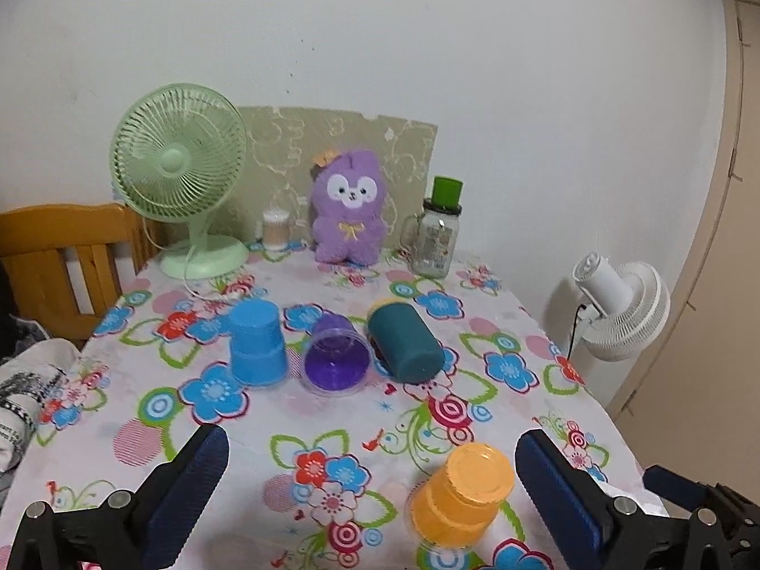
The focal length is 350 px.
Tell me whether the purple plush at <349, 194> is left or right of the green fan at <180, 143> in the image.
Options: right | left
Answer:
right
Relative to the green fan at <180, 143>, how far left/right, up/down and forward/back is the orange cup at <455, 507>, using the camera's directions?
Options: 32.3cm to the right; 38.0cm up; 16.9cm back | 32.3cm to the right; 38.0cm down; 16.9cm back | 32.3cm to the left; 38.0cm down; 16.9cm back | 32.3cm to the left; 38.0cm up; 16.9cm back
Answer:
32.3cm to the right; 38.0cm down; 16.9cm back
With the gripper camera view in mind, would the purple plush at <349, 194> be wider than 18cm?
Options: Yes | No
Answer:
No
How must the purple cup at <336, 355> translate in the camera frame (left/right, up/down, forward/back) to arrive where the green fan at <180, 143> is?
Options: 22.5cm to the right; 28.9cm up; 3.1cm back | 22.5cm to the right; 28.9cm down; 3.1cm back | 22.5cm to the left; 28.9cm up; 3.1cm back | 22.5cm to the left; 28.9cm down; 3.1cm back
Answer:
22.5cm to the left; 28.9cm up; 3.1cm back
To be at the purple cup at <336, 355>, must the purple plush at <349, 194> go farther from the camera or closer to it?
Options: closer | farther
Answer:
closer
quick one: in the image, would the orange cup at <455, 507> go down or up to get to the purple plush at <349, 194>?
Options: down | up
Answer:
up
